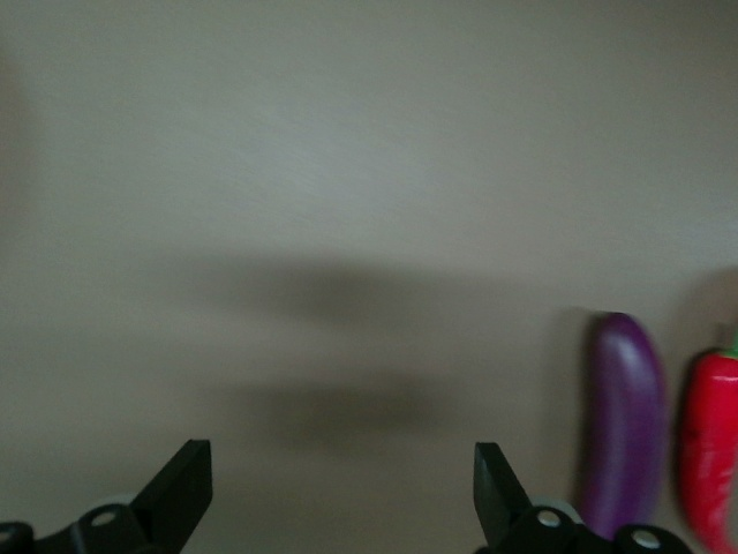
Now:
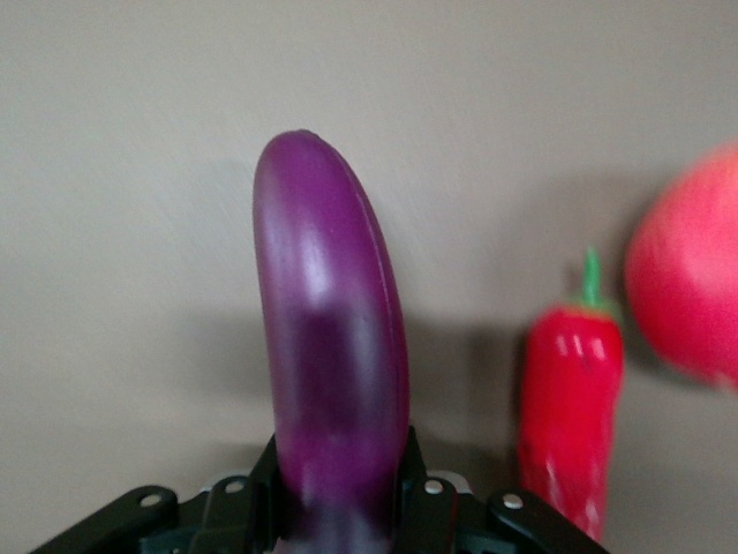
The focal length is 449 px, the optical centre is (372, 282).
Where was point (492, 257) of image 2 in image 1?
[677, 315]
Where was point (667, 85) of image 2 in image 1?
out of view
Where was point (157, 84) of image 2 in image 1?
[483, 201]
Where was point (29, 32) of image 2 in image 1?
[405, 165]
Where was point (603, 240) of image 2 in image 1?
out of view
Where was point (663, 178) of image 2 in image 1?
out of view
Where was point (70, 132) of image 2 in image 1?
[427, 230]
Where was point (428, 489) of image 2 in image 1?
on the gripper
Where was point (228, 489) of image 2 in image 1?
on the gripper
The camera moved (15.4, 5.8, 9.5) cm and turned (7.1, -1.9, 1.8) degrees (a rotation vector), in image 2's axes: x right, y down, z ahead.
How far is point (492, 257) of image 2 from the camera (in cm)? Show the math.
In image 1: (677, 315)
Lens distortion: small
With the camera's turn undone = (677, 315) rotated by (-7.1, 1.9, -1.8) degrees = (706, 363)
Parallax in x = 706 - 492 = 214 px
Pixels from centre = 706 - 372 = 334 px
Depth = (focal length * move right - pixels from centre * move ahead) / parallax = (449 * 15.4 - 334 * 9.5) / 214 = (6914.6 - 3173) / 214 = 3741.6 / 214 = 17.5 cm
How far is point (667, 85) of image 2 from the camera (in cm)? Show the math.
In image 1: out of view, so can't triangulate
Depth by eye: about 17.3 cm
